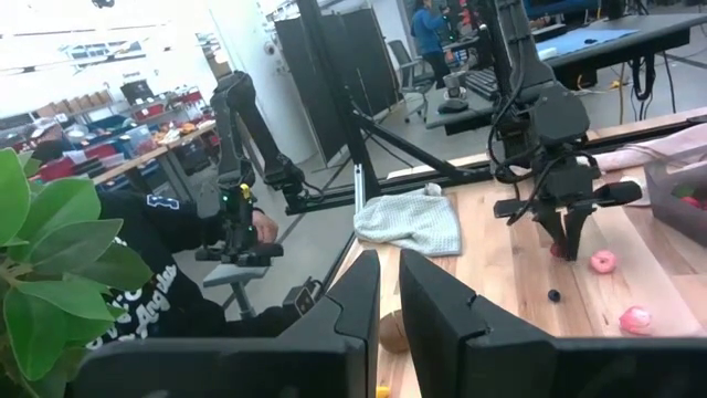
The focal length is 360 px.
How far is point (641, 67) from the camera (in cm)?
131.2
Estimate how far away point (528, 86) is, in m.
0.532
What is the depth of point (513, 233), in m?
0.623
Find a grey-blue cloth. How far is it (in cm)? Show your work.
Position in the image: (409, 220)
Edges: (354, 225), (457, 218)
Apparent size = sqrt((457 - 354)^2 + (225 - 218)^2) = 103 px
Physical size ≈ 21.8 cm
Depth = focal length * physical size / apparent size = 360 * 21.8 / 103 = 76.2 cm
